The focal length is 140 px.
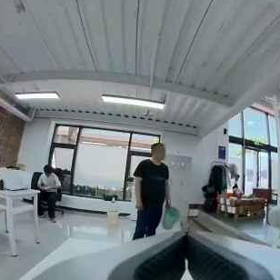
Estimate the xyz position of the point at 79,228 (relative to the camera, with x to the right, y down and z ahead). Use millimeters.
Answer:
(-1306, 1674, 2427)

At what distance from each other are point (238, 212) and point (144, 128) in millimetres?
3480

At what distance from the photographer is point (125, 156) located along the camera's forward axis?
426.8 cm

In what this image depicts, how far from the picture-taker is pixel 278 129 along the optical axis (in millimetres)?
793

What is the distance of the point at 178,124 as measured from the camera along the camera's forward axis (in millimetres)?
4153

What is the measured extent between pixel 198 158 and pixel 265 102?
4.18m

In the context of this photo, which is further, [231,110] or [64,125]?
[64,125]

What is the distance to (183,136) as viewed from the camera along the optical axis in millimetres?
4163

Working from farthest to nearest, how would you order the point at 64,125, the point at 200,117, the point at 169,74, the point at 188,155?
the point at 64,125, the point at 188,155, the point at 200,117, the point at 169,74

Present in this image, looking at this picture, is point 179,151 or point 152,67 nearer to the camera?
point 152,67

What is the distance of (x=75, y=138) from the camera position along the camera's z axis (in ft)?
14.58

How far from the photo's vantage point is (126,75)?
2.45m

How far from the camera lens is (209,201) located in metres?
3.13

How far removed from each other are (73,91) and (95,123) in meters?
1.30

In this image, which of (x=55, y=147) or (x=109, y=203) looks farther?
(x=55, y=147)

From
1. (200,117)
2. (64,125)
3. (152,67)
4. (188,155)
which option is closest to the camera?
(152,67)

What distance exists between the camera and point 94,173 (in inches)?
163.56

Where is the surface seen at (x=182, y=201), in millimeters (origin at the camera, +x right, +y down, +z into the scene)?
(1043, 1598, 3198)

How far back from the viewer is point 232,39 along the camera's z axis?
1.30 metres

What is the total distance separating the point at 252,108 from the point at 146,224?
246.90 inches

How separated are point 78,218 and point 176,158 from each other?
9.457ft

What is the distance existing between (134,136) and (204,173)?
2.46 meters

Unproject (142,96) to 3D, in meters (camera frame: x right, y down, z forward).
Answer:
(0.026, -0.966, 3.056)
